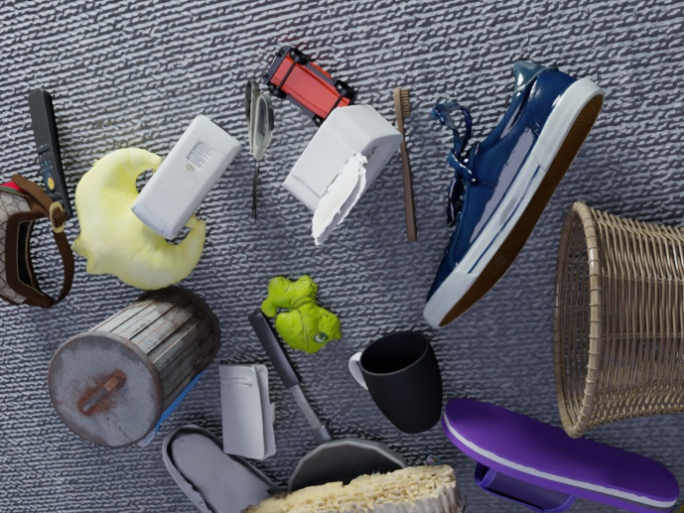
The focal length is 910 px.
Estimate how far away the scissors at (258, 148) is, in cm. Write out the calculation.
Edges: (248, 80), (257, 214)
True size parallel to the image plane ~ 14.6 cm
Size in pixels = sqrt((257 - 248)**2 + (214 - 80)**2) = 134 px
Distance from the camera = focal length * true size / size in pixels = 910 * 14.6 / 134 = 99.1 cm
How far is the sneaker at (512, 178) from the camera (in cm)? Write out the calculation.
Edges: (570, 75), (426, 322)
True size parallel to the image plane ~ 29.4 cm
Size in pixels = sqrt((570 - 426)**2 + (322 - 75)**2) = 286 px
Distance from the camera = focal length * true size / size in pixels = 910 * 29.4 / 286 = 93.5 cm
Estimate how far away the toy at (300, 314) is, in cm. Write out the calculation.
Edges: (274, 277), (320, 350)
True size parallel to the image plane ~ 10.0 cm
Size in pixels = sqrt((320 - 274)**2 + (350 - 277)**2) = 86 px
Distance from the camera = focal length * true size / size in pixels = 910 * 10.0 / 86 = 105.8 cm
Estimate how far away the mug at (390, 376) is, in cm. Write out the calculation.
Edges: (376, 339), (434, 425)
True size parallel to the image plane ~ 12.0 cm
Size in pixels = sqrt((434 - 376)**2 + (425 - 339)**2) = 104 px
Distance from the camera = focal length * true size / size in pixels = 910 * 12.0 / 104 = 105.0 cm
